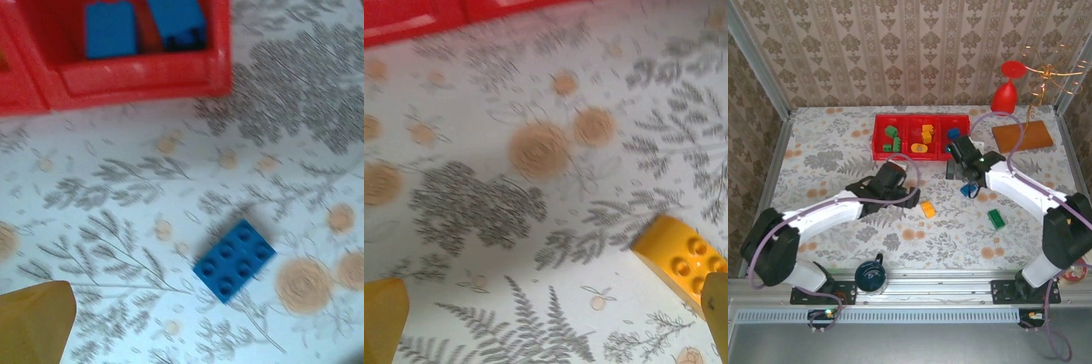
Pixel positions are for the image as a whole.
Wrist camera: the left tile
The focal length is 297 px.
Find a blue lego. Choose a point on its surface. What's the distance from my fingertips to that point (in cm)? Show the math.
Where the fingertips would meet: at (221, 294), depth ~ 9.3 cm
Blue lego: at (235, 259), depth ~ 19.2 cm
Forward = object depth - fingertip depth = 19.2 - 9.3 = 9.9 cm
Right of the fingertips ~ 1.0 cm
Down from the fingertips ~ 1.4 cm
Distance = sqrt(forward**2 + right**2 + down**2) = sqrt(9.9**2 + 1.0**2 + 1.4**2) = 10.0 cm
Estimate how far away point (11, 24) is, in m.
0.158
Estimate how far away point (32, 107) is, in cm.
19.2
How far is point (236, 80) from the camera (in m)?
0.229
